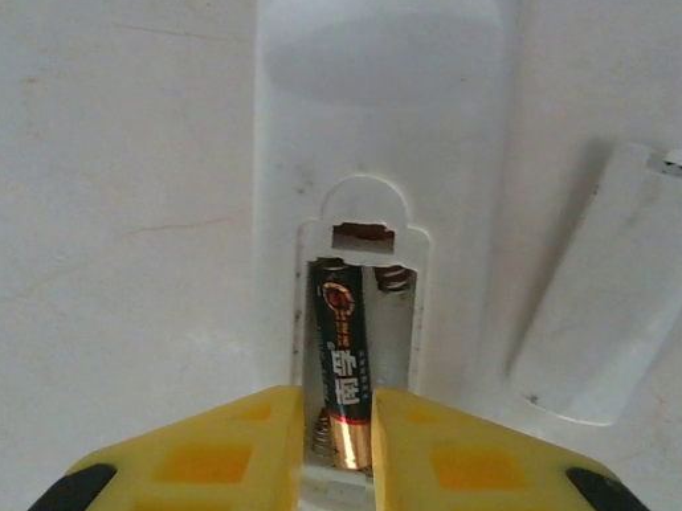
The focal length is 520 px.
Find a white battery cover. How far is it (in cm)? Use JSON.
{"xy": [625, 291], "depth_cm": 10.5}
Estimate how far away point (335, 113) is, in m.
0.10
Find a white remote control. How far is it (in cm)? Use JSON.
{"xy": [387, 81], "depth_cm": 9.3}
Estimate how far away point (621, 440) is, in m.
0.12
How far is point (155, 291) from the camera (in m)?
0.13
